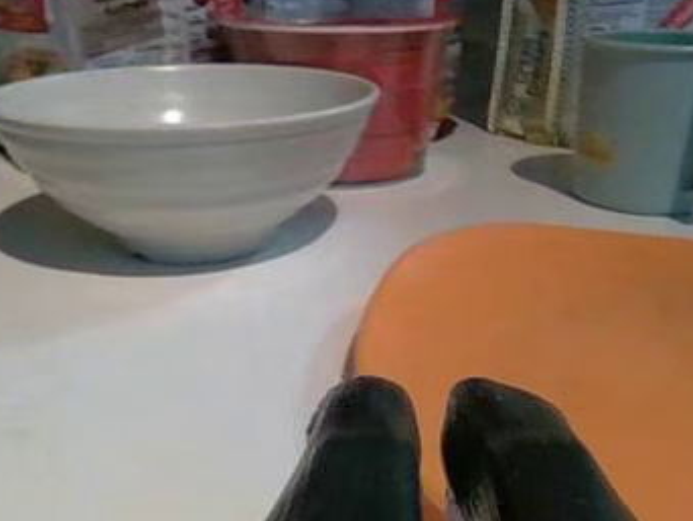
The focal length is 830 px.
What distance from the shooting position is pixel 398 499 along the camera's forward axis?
70 mm

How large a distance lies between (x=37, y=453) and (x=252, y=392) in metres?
0.064

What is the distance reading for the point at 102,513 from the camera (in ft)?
0.637

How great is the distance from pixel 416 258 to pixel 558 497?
239 mm

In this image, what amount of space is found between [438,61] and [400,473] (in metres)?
0.426

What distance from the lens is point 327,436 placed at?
0.081 m

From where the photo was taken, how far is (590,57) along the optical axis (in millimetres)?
420

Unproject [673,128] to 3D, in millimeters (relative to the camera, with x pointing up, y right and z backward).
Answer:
(64, 160, -401)

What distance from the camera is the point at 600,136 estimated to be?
0.423 meters

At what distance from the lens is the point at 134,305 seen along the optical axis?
0.314 metres

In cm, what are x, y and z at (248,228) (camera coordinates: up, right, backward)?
(1.3, -4.0, -33.8)

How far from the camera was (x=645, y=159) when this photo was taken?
41.1cm

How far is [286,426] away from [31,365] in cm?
9.6

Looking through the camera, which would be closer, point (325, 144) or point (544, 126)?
point (325, 144)

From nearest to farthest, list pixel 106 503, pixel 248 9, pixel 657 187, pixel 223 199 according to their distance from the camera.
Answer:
pixel 106 503
pixel 223 199
pixel 657 187
pixel 248 9

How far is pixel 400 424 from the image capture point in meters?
0.085

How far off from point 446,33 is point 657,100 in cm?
12.9

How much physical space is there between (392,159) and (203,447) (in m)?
0.280

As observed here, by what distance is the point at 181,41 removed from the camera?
48.7 centimetres

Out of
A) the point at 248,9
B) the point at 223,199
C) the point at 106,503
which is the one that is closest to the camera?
the point at 106,503

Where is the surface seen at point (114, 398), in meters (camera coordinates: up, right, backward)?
(-0.042, -0.071, -0.247)

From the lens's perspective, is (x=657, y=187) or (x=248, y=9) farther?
(x=248, y=9)

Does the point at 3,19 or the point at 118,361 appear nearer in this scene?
the point at 118,361
